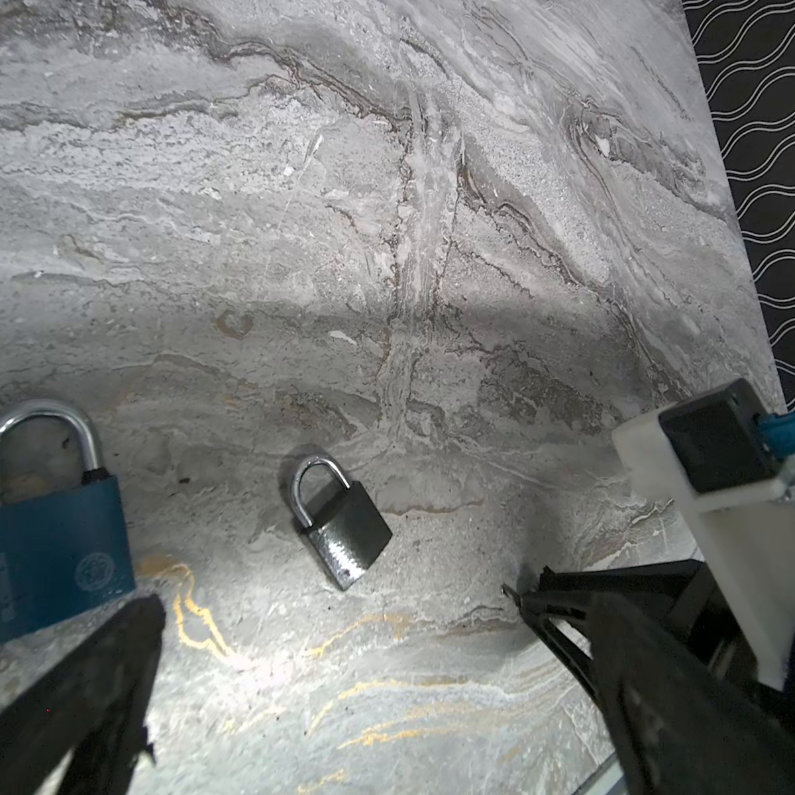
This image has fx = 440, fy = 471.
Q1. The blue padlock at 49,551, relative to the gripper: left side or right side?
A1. Left

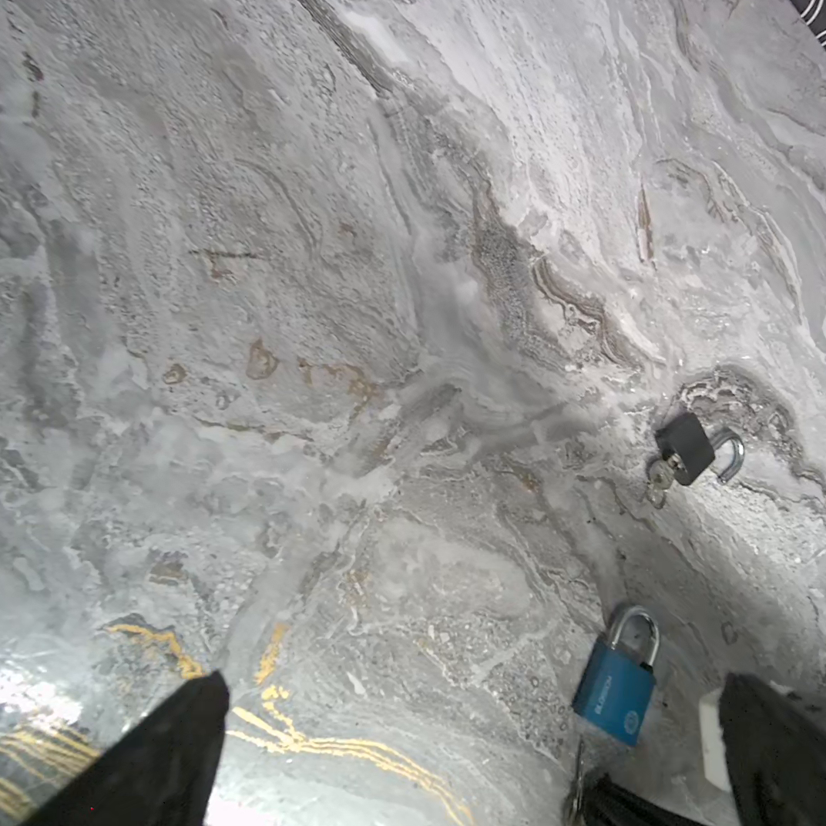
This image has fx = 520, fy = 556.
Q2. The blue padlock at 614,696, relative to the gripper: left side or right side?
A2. Right

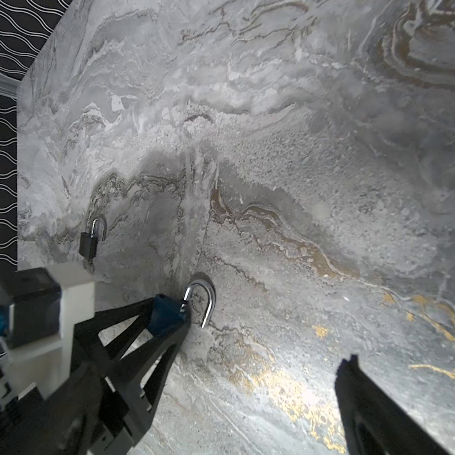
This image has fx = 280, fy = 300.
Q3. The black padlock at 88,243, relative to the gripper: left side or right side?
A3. Left

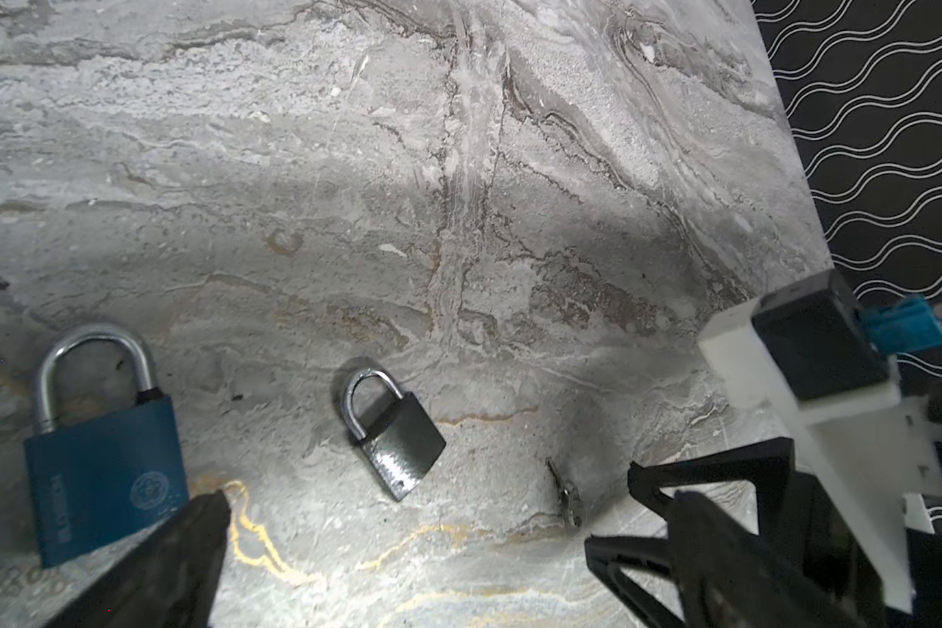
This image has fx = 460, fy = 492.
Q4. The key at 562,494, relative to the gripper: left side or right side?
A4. Right

